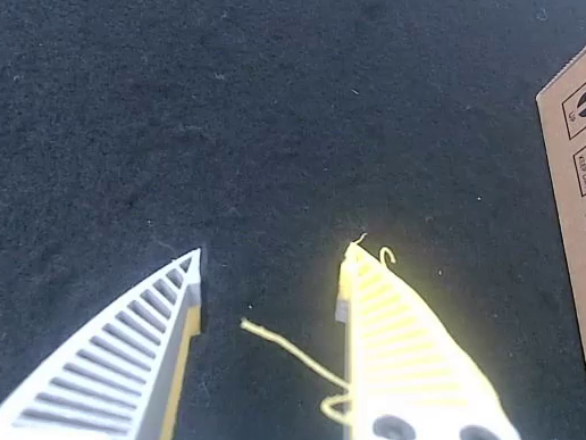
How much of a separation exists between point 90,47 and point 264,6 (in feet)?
0.305

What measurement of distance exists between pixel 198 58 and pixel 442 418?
202 mm

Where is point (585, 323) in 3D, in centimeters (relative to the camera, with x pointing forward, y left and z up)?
(22.3, -12.0, -4.2)

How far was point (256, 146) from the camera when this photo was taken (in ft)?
0.741

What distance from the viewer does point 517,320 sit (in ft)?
0.728

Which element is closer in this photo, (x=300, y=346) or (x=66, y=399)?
(x=66, y=399)

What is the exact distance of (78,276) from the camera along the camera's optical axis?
180 mm

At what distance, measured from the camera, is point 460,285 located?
0.222 meters

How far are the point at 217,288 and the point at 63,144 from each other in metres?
0.084

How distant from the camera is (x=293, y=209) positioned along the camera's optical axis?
0.710 feet

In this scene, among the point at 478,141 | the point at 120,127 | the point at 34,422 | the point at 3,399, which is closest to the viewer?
the point at 34,422

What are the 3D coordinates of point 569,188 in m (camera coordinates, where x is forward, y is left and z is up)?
(0.245, -0.127, 0.015)

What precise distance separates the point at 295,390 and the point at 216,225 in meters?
0.068

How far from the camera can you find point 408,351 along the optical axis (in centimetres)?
9.8

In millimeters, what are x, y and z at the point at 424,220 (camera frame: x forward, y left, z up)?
(232, -58, 0)

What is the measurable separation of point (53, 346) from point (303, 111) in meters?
0.144

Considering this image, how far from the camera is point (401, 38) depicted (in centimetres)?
28.2

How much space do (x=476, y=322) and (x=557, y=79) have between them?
136 millimetres

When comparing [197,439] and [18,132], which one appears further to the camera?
[18,132]

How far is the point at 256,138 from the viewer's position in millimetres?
228

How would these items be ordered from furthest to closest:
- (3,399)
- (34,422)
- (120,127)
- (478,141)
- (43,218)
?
(478,141) > (120,127) > (43,218) > (3,399) > (34,422)

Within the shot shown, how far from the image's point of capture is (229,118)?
9.00 inches

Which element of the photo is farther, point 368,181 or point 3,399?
point 368,181
